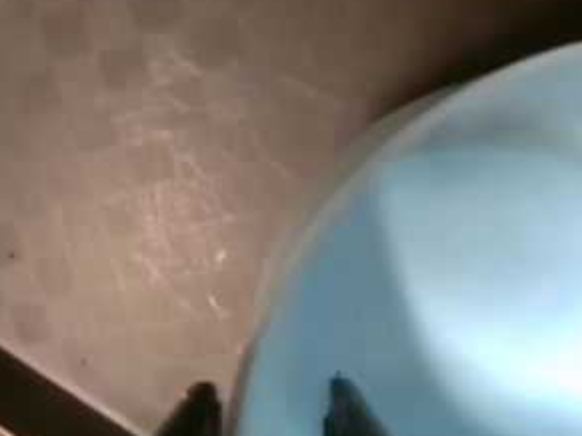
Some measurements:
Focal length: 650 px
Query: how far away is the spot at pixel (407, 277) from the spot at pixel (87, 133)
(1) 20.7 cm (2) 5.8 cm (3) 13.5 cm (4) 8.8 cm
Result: (4) 8.8 cm
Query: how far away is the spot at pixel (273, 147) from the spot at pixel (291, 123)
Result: 0.7 cm
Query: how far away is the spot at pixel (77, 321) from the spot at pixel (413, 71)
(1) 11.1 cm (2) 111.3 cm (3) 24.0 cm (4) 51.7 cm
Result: (1) 11.1 cm
